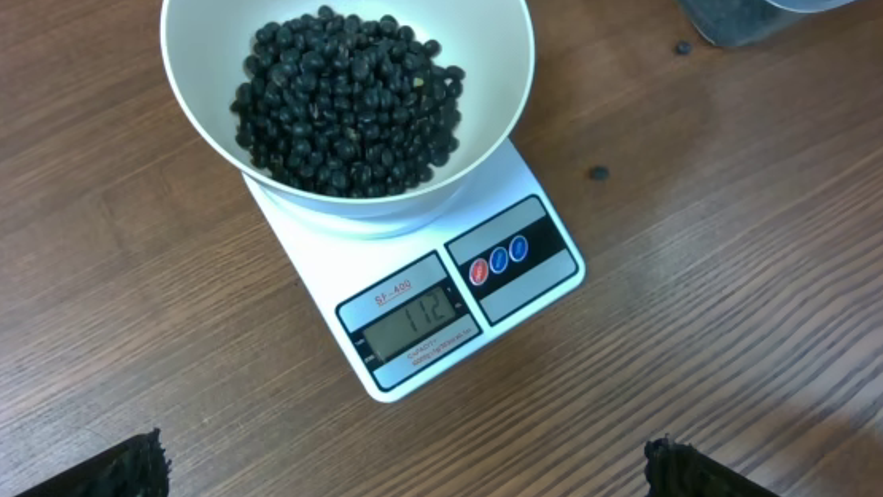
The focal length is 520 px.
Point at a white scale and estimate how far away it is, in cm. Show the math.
Pixel: (422, 290)
Opposite edges: (311, 294), (527, 168)
Span in pixels = √((527 - 311)² + (294 - 168)²) = 250 px
Physical span ≈ 15.0 cm
Distance = focal length · physical span / span in pixels = 520 · 15.0 / 250 = 31.2 cm
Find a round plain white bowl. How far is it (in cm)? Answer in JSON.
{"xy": [482, 27], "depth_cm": 27.5}
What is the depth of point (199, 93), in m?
0.236
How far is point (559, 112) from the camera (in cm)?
35.5
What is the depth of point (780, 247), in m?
0.356
